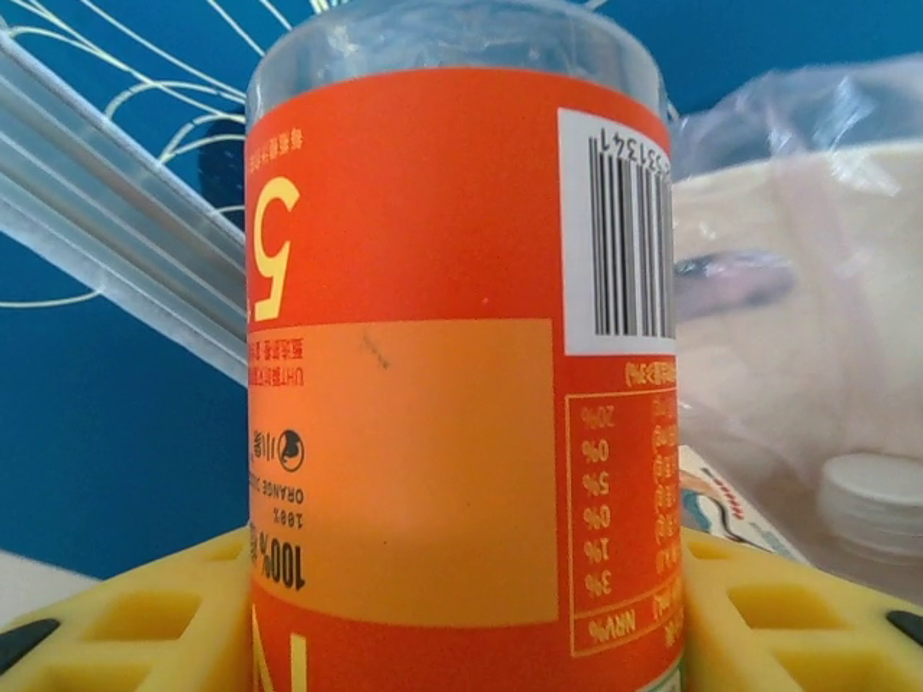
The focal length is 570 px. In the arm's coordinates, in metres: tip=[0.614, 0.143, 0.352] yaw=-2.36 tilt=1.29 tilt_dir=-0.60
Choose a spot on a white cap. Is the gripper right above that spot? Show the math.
White cap: at (870, 496)
Where the gripper would land: (471, 556)
Error right in the image ~ 0.070 m
Error up in the image ~ 0.055 m
Image right, in the arm's axes = (cos(yaw), sin(yaw)) = (cos(-2.36), sin(-2.36)) = (-0.710, -0.704)
Image up, in the arm's axes = (-sin(yaw), cos(yaw)) = (0.704, -0.710)
Move = error right * image right + error up * image up = 0.070 * (-0.710, -0.704) + 0.055 * (0.704, -0.710) = (-0.011, -0.088) m
Goal = tip + move = (0.614, 0.143) + (-0.011, -0.088) = (0.603, 0.055) m
Distance to move = sqrt((-0.011)**2 + (-0.088)**2) = 0.089 m
Lined up (within 0.02 m)? 0.089 >= 0.02, so no
